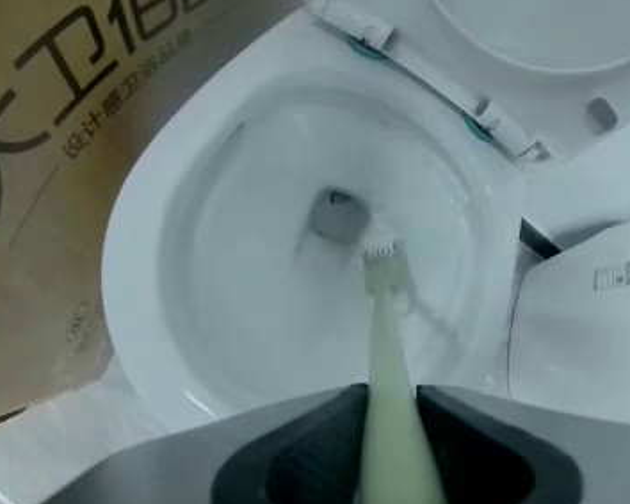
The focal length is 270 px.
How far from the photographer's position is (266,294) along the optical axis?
311 mm

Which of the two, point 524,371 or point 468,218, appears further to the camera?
point 524,371

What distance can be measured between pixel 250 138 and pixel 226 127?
0.193ft

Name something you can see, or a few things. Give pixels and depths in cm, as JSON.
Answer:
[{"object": "pale green plastic toilet brush", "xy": [385, 360], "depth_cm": 12.4}, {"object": "white ceramic toilet bowl", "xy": [137, 280], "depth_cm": 17.1}]

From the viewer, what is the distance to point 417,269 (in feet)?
1.075

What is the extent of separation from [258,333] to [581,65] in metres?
0.413

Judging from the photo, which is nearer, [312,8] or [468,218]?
[312,8]

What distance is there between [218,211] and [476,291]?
0.270 meters

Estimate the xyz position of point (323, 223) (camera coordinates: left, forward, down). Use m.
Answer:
(-0.014, 0.485, -0.051)

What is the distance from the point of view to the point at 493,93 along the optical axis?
22.1 cm

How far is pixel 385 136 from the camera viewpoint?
1.056ft

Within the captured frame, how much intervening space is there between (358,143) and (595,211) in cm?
69.6

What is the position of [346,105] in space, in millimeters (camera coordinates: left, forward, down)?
(-31, 296, -173)

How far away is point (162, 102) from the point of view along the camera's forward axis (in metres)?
0.298

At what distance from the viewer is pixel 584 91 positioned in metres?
0.151

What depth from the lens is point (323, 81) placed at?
256 mm

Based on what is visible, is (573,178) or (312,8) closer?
(312,8)

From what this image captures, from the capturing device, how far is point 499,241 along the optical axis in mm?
243
